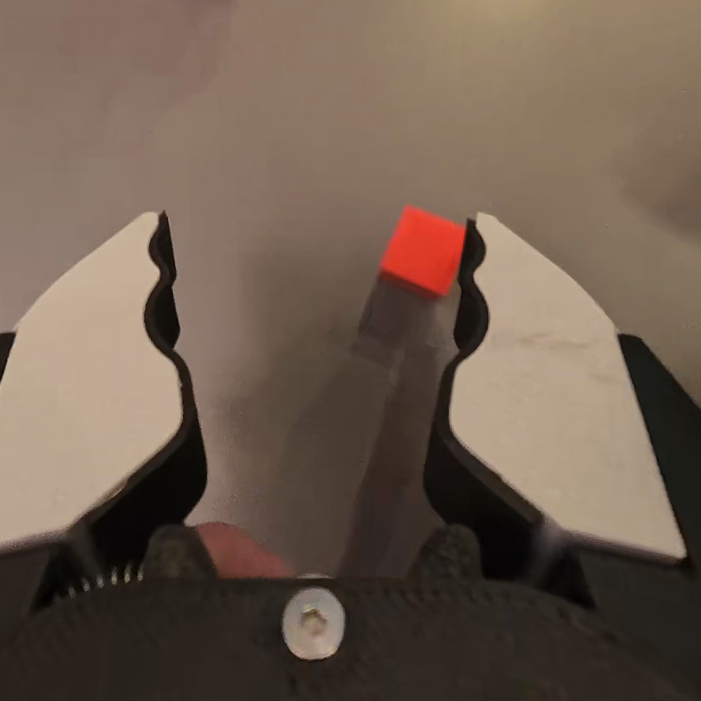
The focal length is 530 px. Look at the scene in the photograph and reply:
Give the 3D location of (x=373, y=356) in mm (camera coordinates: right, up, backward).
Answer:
(6, 1, -168)

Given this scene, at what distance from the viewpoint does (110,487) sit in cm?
6.6

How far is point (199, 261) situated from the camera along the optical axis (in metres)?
0.168

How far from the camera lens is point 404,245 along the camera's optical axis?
148 millimetres

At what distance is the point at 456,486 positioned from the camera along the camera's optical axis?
77 mm

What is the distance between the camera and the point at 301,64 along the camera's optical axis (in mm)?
169

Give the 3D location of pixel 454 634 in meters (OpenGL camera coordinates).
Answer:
(0.009, -0.025, -0.055)

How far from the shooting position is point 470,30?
0.170 m

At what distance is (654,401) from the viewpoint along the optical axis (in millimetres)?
82

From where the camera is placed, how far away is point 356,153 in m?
0.169

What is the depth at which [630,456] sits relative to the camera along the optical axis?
7.5cm
